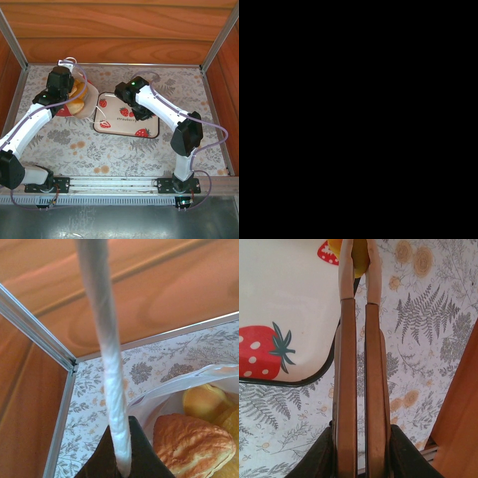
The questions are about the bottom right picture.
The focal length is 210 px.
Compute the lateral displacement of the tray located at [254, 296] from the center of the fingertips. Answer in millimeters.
Left: 100 millimeters
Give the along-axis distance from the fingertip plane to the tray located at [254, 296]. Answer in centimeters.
13.4 centimeters
